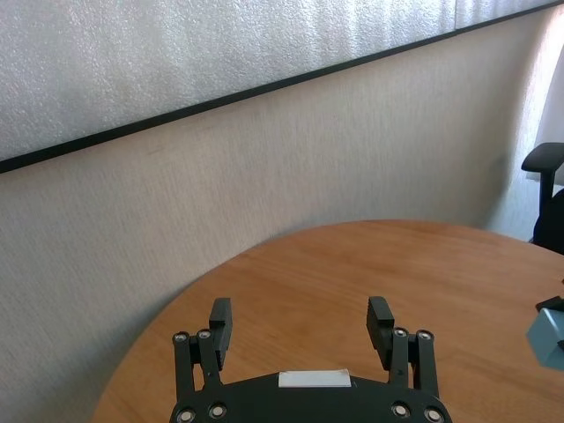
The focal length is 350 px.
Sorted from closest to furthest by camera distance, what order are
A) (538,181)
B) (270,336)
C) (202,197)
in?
(270,336), (202,197), (538,181)

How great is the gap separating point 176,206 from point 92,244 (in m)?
0.12

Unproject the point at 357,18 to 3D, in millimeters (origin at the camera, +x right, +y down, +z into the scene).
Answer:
(127, -315, 551)

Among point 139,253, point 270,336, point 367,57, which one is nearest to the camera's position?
point 270,336

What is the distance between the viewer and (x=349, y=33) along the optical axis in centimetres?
54.9

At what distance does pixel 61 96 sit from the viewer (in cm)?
34.8

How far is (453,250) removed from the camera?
48.1 centimetres

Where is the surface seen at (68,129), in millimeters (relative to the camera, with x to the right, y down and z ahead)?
(-220, -90, 360)

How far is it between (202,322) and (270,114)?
1.044 ft

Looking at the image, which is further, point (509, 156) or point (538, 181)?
point (538, 181)

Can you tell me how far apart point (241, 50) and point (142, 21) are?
12.6 centimetres

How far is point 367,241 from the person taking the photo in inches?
21.22

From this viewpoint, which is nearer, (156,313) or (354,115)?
(156,313)

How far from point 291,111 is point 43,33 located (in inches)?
13.19

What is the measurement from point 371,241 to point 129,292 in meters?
0.36

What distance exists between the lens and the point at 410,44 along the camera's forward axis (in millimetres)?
648

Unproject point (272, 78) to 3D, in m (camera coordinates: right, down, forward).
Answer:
(-0.007, -0.194, 0.491)

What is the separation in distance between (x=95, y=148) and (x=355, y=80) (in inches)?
17.58

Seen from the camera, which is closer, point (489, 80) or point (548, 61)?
point (489, 80)

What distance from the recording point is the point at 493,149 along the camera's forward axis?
1.06 metres

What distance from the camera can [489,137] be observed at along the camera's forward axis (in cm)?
101.6

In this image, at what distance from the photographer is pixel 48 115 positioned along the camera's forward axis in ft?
1.14

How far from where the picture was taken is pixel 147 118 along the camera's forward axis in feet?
1.33
